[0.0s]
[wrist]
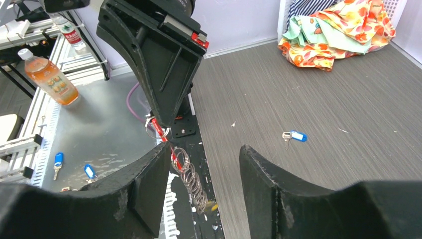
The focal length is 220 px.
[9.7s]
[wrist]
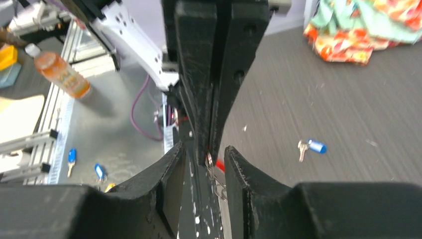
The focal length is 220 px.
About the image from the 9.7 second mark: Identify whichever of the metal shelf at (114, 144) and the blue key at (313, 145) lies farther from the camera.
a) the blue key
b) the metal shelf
b
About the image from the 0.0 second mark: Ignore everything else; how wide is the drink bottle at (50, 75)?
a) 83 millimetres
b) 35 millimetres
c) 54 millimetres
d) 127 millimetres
a
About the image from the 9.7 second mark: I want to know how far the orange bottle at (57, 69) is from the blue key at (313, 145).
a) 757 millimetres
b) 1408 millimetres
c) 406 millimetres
a
